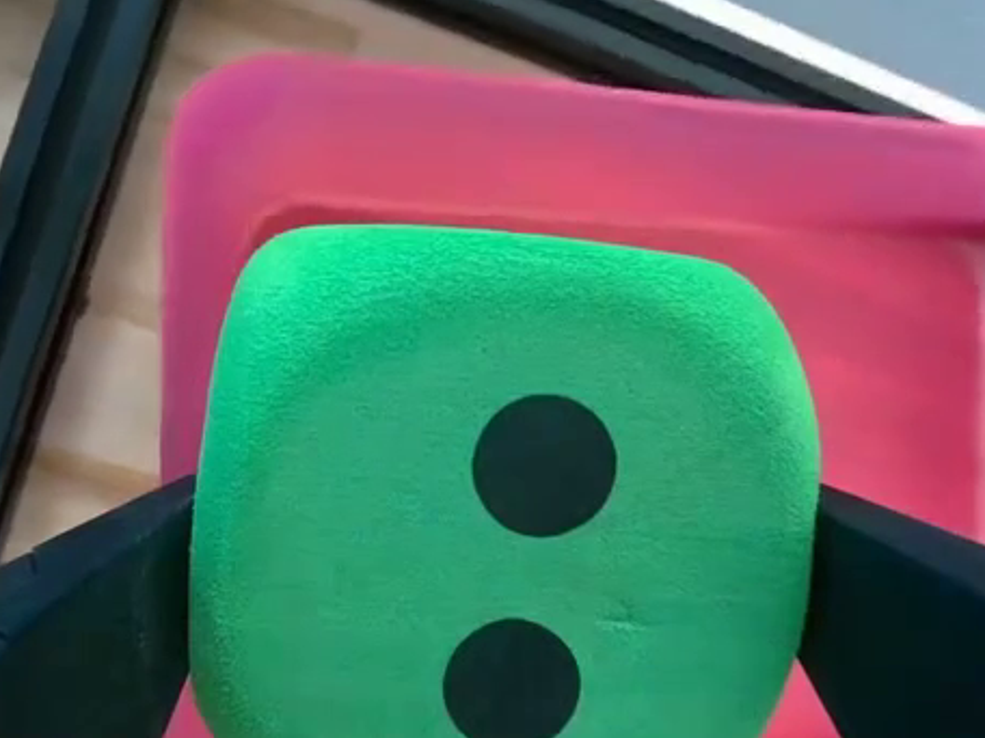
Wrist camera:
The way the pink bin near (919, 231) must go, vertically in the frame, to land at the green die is down.
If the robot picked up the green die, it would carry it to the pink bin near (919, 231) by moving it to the right in the frame.
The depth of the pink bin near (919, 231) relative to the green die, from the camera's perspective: farther.
